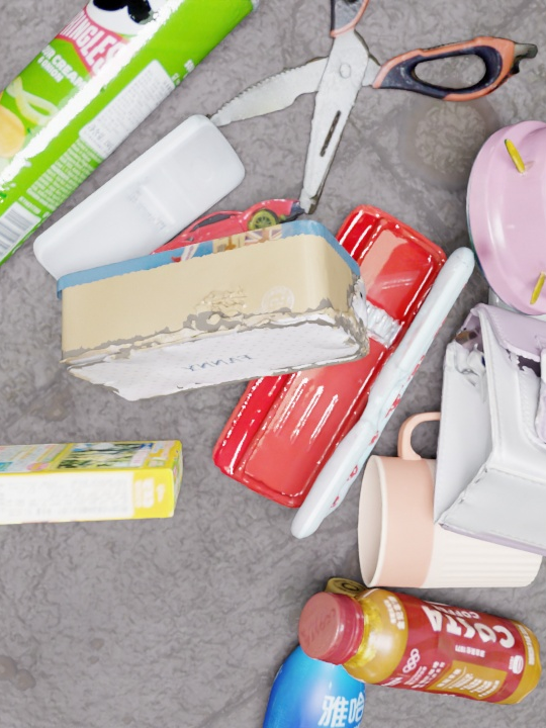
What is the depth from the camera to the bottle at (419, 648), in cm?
59.5
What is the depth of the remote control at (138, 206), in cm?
57.5
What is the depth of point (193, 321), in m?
0.510
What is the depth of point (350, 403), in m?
0.528
